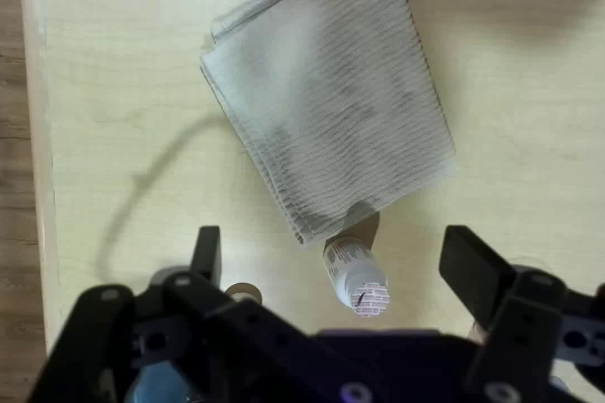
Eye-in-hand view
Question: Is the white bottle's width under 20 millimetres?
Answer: Nope.

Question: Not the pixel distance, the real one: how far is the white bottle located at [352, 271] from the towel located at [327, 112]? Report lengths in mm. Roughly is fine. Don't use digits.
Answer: One hundred fifty millimetres.

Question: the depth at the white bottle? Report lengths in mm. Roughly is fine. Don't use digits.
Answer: Three hundred eighty millimetres.

